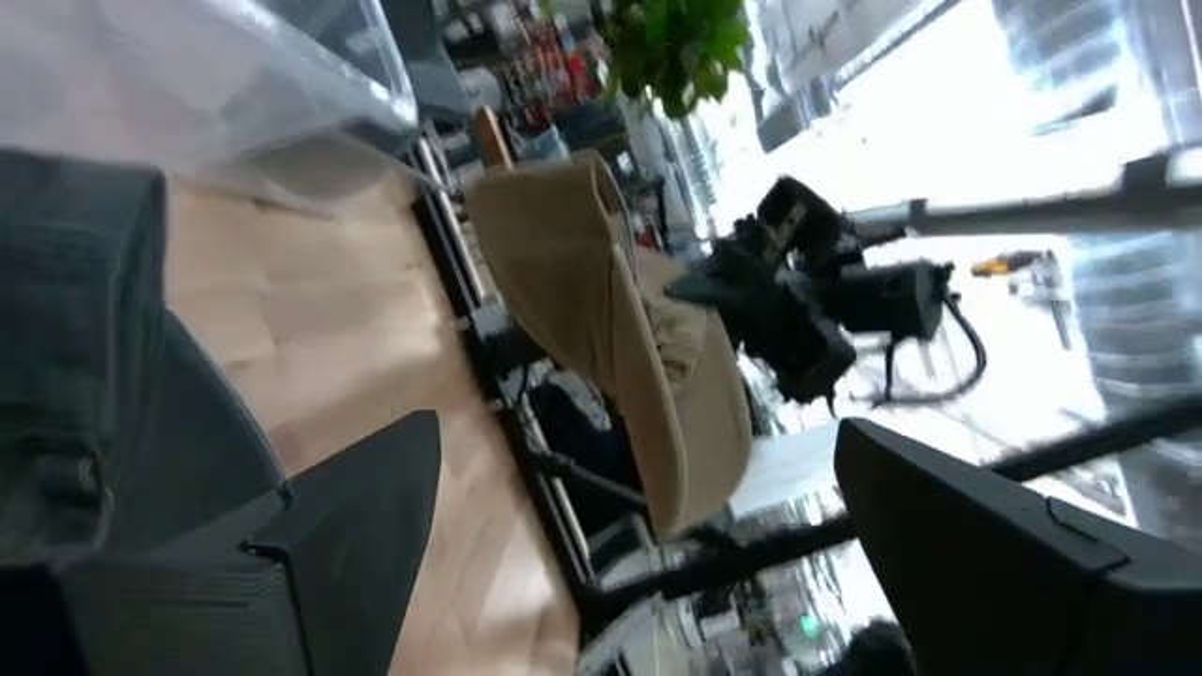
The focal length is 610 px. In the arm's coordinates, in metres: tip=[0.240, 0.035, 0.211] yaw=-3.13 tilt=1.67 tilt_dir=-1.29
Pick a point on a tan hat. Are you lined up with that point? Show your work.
Tan hat: pixel (641, 340)
Going straight down, the gripper lands: left of the image
Gap right in the image: about -0.006 m, ignoring height (the point only appears right of the landing spot because of the viewpoint)
Gap up in the image: about 0.179 m
Image right, in the arm's axes = (cos(yaw), sin(yaw)) = (cos(-3.13), sin(-3.13)) = (-1.000, -0.012)
Image up, in the arm's axes = (-sin(yaw), cos(yaw)) = (0.012, -1.000)
Move = gap right * image right + gap up * image up = -0.006 * (-1.000, -0.012) + 0.179 * (0.012, -1.000) = (0.008, -0.179) m
Target = tip + move = (0.240, 0.035) + (0.008, -0.179) = (0.248, -0.144) m
Distance to move = sqrt(0.008^2 + (-0.179)^2) = 0.179 m
Lined up (within 0.02 m)? 0.179 >= 0.02, so no
